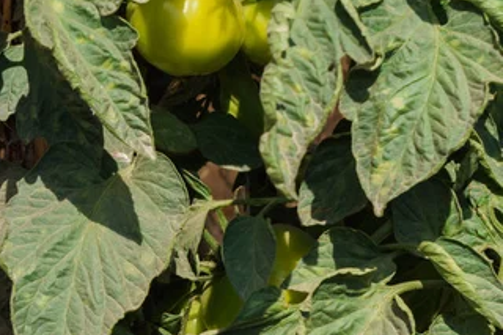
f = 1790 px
From the lens, the small tomato at pixel <189, 25> is about 96 centimetres away.
The serrated leaf at pixel <84, 257> is at a depth of 94 centimetres.
